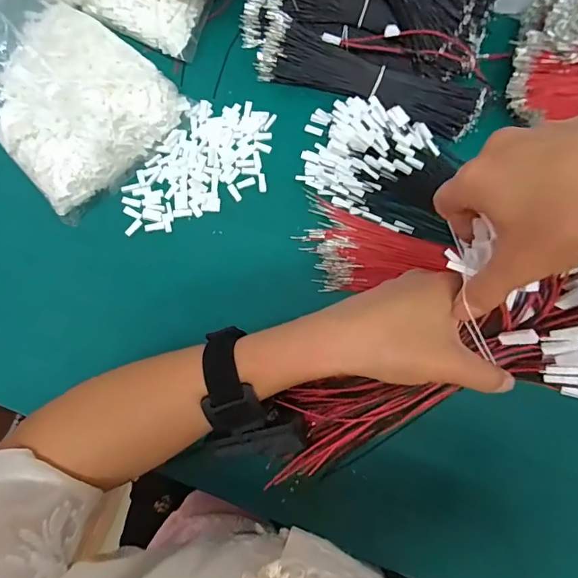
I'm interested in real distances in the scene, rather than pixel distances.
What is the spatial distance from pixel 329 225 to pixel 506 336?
0.724ft

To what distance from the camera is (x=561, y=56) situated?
45.1cm

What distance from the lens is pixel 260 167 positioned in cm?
46.4

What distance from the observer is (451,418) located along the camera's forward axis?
19.37 inches

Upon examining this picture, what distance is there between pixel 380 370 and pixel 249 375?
7.7 cm

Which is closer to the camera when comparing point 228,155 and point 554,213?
point 554,213

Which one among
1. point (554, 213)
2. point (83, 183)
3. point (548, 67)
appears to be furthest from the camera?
point (548, 67)

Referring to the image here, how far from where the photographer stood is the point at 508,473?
452mm

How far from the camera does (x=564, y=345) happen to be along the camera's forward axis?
0.277m

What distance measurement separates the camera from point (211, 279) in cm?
44.3

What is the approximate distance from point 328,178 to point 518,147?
24.8 cm

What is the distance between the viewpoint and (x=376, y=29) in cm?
47.0

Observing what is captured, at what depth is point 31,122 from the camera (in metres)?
0.397

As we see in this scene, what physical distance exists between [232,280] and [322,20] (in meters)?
0.293

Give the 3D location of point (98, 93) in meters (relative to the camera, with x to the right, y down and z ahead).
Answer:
(-0.191, -0.195, 0.414)

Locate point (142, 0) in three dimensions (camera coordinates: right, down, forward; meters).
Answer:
(-0.158, -0.309, 0.445)

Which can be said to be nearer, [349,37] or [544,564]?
[544,564]

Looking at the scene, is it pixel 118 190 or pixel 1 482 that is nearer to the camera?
pixel 1 482

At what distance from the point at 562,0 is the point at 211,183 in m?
0.401

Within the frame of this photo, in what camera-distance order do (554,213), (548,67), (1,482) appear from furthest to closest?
1. (548,67)
2. (1,482)
3. (554,213)

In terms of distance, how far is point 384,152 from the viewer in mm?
459

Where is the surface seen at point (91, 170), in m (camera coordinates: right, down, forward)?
(-0.192, -0.116, 0.404)

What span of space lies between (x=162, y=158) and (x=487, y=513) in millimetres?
466
